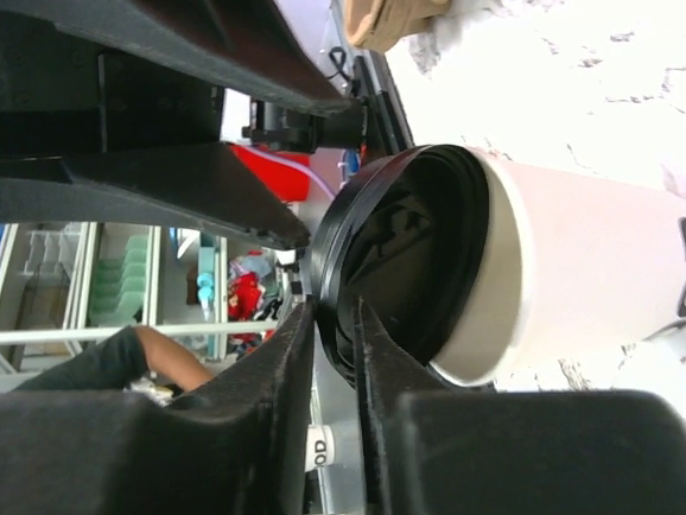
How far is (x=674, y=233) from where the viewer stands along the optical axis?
0.547 ft

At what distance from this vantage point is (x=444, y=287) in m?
0.169

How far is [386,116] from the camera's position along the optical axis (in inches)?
20.20

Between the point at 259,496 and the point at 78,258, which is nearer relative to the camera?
the point at 259,496

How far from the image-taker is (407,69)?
1.546ft

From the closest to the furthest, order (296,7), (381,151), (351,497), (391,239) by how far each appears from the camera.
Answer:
(391,239), (381,151), (351,497), (296,7)

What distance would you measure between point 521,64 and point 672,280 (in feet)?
0.634

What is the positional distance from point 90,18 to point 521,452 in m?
0.153

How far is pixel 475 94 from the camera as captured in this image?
0.354 metres

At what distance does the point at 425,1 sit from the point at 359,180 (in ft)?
0.925

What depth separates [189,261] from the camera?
2563 millimetres

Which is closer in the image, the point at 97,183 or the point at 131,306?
the point at 97,183

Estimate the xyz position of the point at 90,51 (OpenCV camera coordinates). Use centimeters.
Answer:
(-8.9, -7.3, 16.3)

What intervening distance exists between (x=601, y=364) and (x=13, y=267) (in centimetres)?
247.2

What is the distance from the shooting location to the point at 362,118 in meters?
0.553

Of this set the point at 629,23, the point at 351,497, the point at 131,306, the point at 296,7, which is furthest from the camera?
the point at 131,306

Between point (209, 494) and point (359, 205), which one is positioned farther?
point (359, 205)

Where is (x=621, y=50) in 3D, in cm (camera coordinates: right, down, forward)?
(14.1, -10.5, 22.8)

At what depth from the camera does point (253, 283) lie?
230.2 cm

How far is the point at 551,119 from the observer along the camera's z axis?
0.277 metres

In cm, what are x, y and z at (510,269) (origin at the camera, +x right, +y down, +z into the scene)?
(5.4, 0.4, 14.7)

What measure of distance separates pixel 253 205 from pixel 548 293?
108 mm

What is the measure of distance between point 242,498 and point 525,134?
0.292 meters
